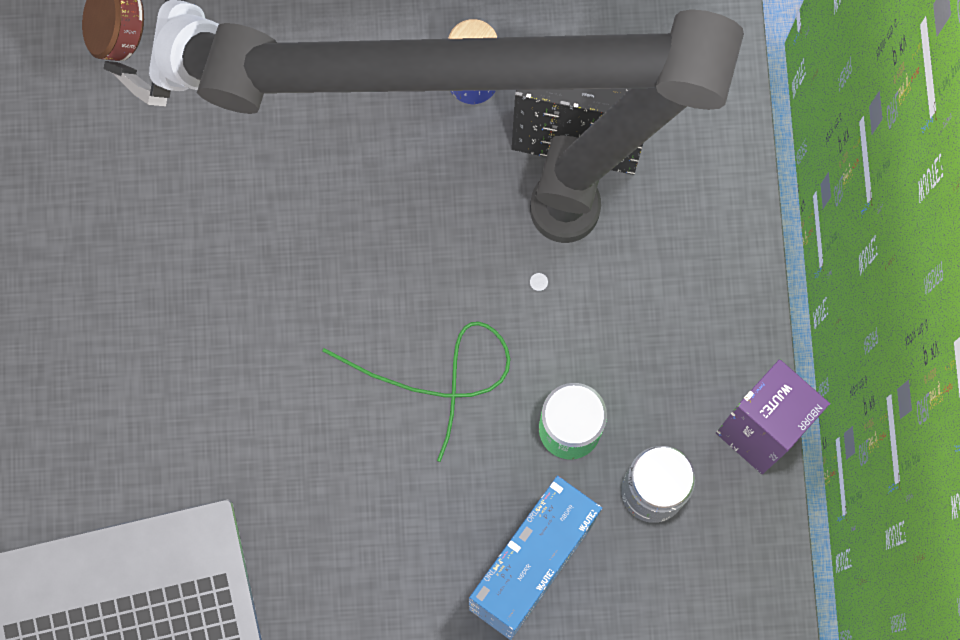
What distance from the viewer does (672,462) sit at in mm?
2244

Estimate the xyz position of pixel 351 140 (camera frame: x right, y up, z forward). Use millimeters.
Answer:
(-157, 219, 2461)

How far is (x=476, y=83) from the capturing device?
1894mm

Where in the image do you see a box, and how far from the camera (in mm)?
(772, 417), 2188 mm

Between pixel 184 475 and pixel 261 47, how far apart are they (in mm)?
615

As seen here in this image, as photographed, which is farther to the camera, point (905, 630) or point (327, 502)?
point (905, 630)

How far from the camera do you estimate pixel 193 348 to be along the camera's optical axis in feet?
7.898

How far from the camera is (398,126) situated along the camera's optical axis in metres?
2.465

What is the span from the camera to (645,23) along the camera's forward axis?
2.493 metres

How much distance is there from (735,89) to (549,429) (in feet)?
1.674

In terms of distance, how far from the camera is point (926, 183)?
2432mm

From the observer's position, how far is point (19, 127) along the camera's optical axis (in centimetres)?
246.3

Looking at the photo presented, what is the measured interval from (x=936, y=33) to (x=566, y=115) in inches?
17.70

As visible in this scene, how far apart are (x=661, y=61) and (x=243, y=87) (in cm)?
42.7

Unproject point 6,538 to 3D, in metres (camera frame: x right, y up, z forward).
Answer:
(-0.555, -0.256, 2.360)

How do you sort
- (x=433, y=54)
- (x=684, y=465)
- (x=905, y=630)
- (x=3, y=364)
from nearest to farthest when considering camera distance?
1. (x=433, y=54)
2. (x=684, y=465)
3. (x=3, y=364)
4. (x=905, y=630)

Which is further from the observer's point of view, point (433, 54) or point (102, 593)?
point (102, 593)

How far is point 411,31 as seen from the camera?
2.490m
